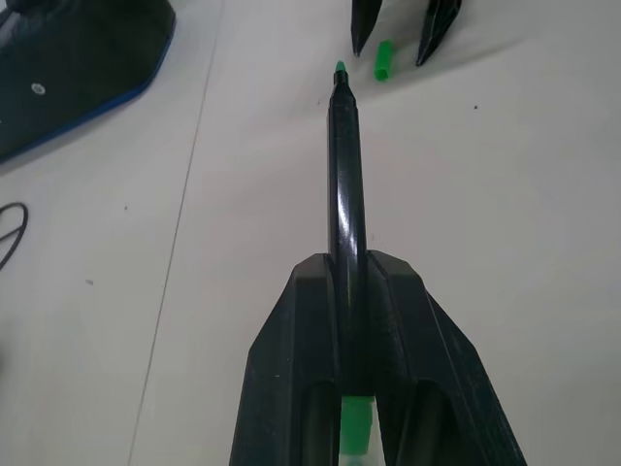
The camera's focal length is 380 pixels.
- Depth reading at pixel (309,272)?
1) 7.4 inches
2) 3.4 inches
3) 2.3 inches
4) 5.0 inches
- 2) 3.4 inches
- Depth reading at pixel (339,247)?
1) 6.7 inches
2) 3.7 inches
- 2) 3.7 inches
- Depth reading at pixel (178,258)?
1) 11.0 inches
2) 21.2 inches
3) 5.7 inches
- 1) 11.0 inches
- Depth reading at pixel (374,62)?
1) 7.7 inches
2) 11.2 inches
- 2) 11.2 inches
- Depth reading at pixel (148,59)?
1) 10.4 inches
2) 18.8 inches
- 2) 18.8 inches
- Depth reading at pixel (354,183)?
1) 12.7 inches
2) 6.0 inches
3) 4.1 inches
4) 8.7 inches
- 3) 4.1 inches
- Length of the straight line joining pixel (148,59) and pixel (374,62)?
1) 13.1 inches
2) 24.8 inches
- 1) 13.1 inches
- depth of pixel (149,104)
1) 17.6 inches
2) 34.5 inches
3) 9.0 inches
- 1) 17.6 inches
